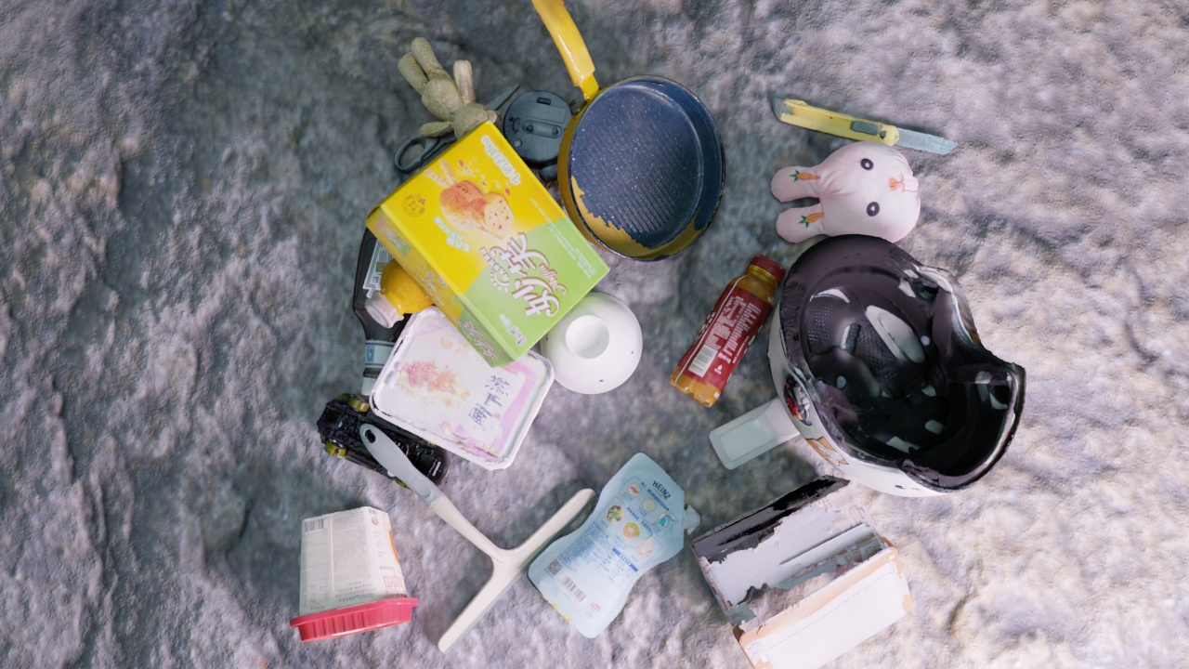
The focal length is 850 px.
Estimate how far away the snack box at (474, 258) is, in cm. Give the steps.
Edges: (420, 170), (555, 325)
Real size parallel to the image plane ≈ 21.4 cm
Apparent size = √((555 - 420)² + (325 - 170)²) = 206 px
Distance = focal length × real size / apparent size = 850 × 21.4 / 206 = 88.3 cm
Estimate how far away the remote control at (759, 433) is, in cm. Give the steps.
Edges: (715, 452), (788, 414)
Real size parallel to the image plane ≈ 9.2 cm
Apparent size = √((788 - 715)² + (452 - 414)²) = 82 px
Distance = focal length × real size / apparent size = 850 × 9.2 / 82 = 95.4 cm
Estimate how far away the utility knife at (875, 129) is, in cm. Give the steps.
Edges: (770, 105), (951, 151)
Real size parallel to the image plane ≈ 21.6 cm
Apparent size = √((951 - 770)² + (151 - 105)²) = 187 px
Distance = focal length × real size / apparent size = 850 × 21.6 / 187 = 98.2 cm
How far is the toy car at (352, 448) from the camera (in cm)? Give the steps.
Edges: (319, 415), (446, 471)
Real size parallel to the image plane ≈ 15.6 cm
Apparent size = √((446 - 319)² + (471 - 415)²) = 139 px
Distance = focal length × real size / apparent size = 850 × 15.6 / 139 = 95.4 cm
